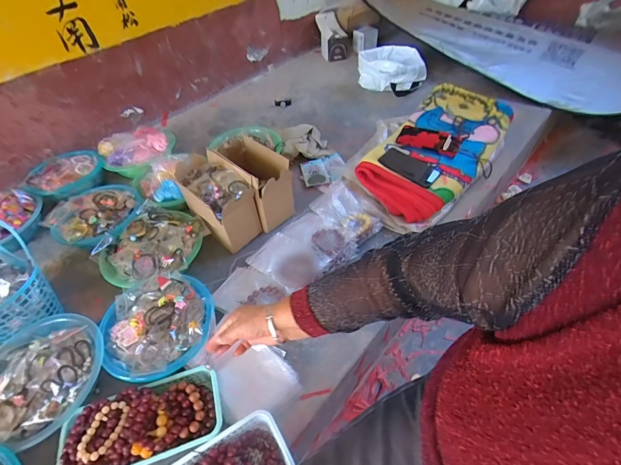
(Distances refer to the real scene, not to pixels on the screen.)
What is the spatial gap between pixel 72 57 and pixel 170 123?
0.357 meters

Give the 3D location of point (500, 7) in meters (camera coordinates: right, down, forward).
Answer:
(0.946, -1.126, 1.663)

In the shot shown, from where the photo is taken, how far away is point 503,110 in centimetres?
103.9

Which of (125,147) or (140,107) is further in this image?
(140,107)

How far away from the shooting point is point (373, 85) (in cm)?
138.3

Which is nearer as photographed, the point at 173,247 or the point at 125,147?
the point at 173,247

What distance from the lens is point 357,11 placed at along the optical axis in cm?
166.7

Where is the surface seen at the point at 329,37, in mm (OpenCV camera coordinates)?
(100, -1001, 1708)

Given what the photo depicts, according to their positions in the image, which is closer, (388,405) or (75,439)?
(388,405)

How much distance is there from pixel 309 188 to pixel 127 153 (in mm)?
592

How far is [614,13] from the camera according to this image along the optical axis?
155.9 cm

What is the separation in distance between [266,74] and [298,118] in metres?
0.482

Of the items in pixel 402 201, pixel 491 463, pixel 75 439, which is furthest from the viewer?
pixel 402 201

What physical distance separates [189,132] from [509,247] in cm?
137.5

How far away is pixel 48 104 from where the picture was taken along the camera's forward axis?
1082 millimetres

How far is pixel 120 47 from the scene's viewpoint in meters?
1.178

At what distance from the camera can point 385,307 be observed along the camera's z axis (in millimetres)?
435

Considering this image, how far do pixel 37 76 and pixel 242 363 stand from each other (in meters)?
1.096

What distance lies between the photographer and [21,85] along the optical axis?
3.331 ft

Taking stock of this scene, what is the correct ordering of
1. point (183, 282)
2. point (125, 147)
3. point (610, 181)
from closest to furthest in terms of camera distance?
point (610, 181) → point (183, 282) → point (125, 147)

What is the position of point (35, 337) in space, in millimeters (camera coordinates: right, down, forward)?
(-559, 213, 676)

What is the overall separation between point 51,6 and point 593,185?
4.608 feet

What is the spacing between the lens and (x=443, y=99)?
1091 millimetres
